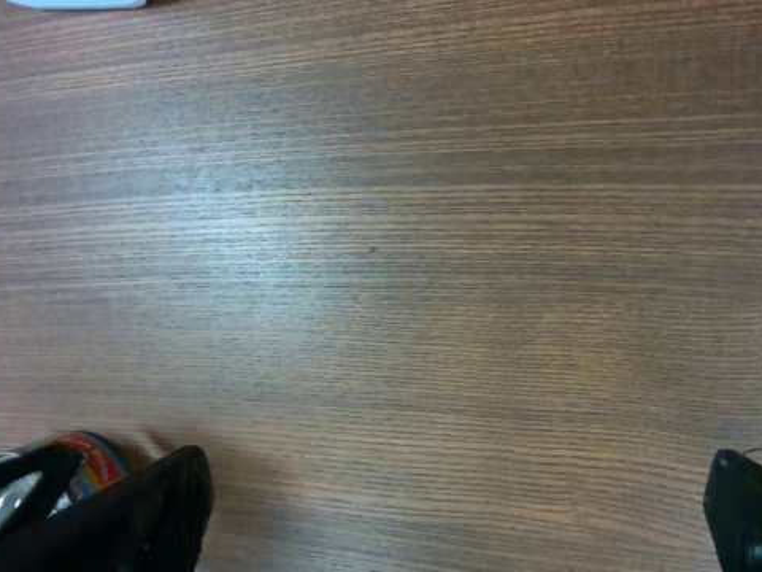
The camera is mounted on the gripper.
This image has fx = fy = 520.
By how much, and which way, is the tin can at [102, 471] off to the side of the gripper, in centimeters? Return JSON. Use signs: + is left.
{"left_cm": 17.9}
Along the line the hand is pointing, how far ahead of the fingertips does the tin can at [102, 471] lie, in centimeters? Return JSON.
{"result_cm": 12.0}
